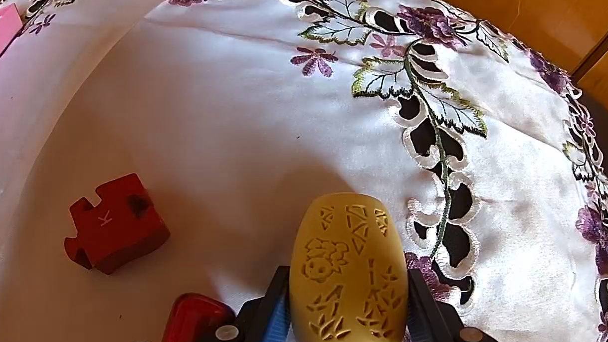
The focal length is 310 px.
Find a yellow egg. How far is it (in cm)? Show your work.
Location: (348, 278)
Edge pixels: (289, 291), (407, 291)
Apparent size = 407 - 289 = 118 px
Real size: about 4.1 cm
Distance = focal length * real size / apparent size = 310 * 4.1 / 118 = 10.8 cm
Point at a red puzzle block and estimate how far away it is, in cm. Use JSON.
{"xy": [120, 229], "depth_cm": 9.7}
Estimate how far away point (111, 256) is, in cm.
9.2
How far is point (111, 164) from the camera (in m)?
0.117
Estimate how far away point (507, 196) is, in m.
0.172
